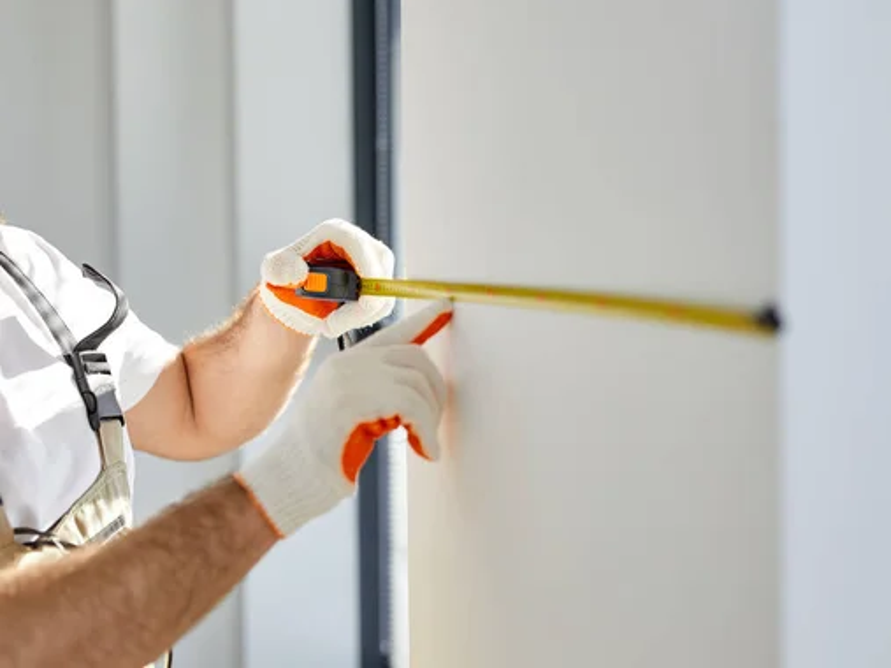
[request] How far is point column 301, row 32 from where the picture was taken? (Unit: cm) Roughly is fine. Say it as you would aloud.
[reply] two hundred sixty-five centimetres
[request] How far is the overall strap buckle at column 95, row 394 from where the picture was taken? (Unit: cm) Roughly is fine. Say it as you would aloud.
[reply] one hundred eighty-seven centimetres
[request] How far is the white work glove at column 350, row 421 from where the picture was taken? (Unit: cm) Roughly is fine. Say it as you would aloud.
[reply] one hundred forty-seven centimetres
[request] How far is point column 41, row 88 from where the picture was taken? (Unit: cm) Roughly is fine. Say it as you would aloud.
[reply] two hundred sixty-seven centimetres
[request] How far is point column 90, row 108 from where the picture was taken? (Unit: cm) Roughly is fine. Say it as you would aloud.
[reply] two hundred seventy centimetres
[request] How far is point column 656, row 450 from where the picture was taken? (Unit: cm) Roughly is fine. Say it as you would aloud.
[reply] one hundred eighteen centimetres
